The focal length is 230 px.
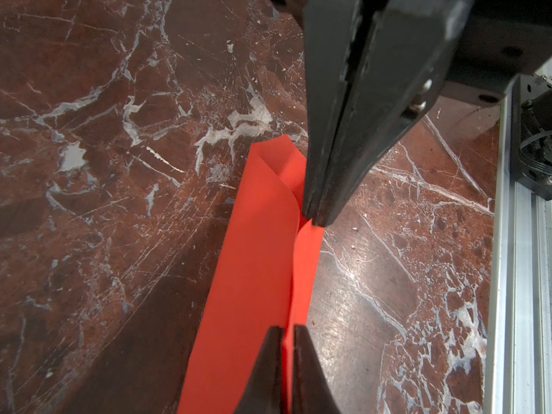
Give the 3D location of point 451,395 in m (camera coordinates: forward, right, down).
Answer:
(0.161, 0.127, 0.128)

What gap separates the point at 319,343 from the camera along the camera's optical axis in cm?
15.6

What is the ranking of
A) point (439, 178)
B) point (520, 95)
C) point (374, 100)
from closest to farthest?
point (374, 100) < point (439, 178) < point (520, 95)

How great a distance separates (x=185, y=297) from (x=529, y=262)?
0.31 meters

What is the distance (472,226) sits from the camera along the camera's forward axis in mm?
215

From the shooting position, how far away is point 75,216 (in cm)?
15.2

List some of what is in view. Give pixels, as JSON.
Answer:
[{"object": "square paper", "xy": [252, 272]}]

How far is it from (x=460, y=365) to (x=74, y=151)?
1.030 ft

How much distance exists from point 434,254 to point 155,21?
0.32 m

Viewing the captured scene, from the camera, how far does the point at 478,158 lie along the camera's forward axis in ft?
0.82

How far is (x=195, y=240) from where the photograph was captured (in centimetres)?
16.2

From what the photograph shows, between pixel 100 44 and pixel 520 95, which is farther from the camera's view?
pixel 520 95

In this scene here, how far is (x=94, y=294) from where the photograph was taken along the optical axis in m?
0.14

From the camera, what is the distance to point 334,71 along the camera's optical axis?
0.08 meters

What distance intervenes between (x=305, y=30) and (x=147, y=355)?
16.9cm

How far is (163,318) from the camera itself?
0.14m

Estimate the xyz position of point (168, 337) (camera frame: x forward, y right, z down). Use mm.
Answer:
(141, -63, 72)

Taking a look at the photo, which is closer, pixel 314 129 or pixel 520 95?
pixel 314 129
